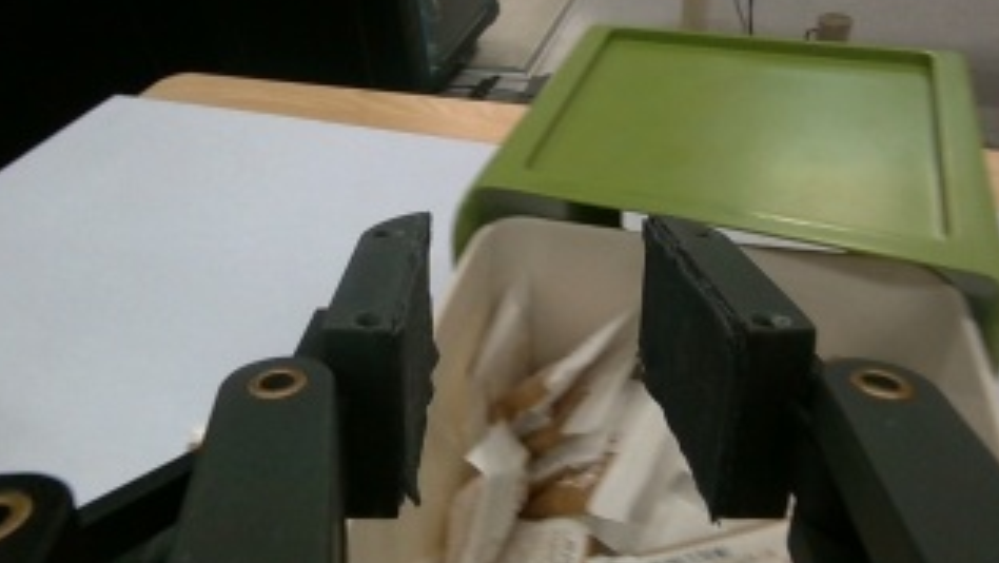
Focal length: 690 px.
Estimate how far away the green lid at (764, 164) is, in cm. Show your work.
Actual size ≈ 13.6 cm
Edge pixels: (530, 115), (997, 214)
Size in the image = √((997 − 530)² + (214 − 115)²) = 477 px
Depth = focal length × actual size / size in the image = 690 × 13.6 / 477 = 19.7 cm
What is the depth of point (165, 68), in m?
1.425
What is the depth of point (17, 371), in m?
0.348
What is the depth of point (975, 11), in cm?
193.6
